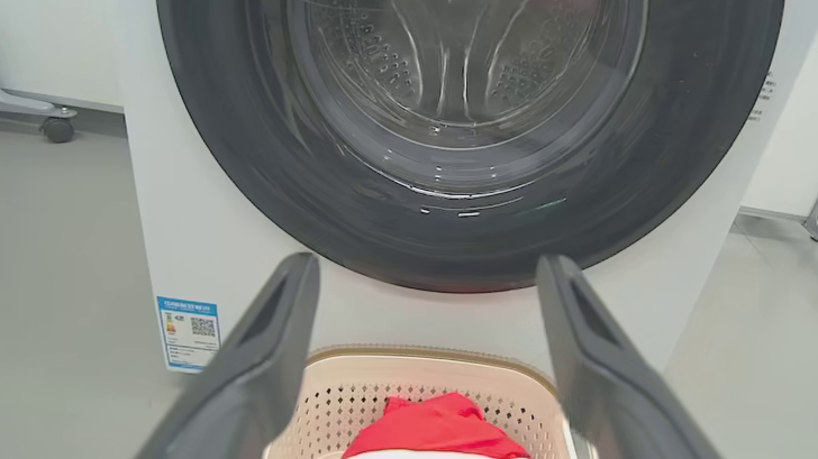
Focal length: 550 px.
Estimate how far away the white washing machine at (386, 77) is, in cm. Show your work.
Real span ≈ 57.4 cm
Edge pixels: (123, 77), (793, 77)
Span in pixels = 793 − 123 = 670 px
Distance from the camera = focal length × real span / span in pixels = 550 × 57.4 / 670 = 47.1 cm
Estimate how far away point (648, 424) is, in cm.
7.0
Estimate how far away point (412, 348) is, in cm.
56.5
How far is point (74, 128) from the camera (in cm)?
122.9
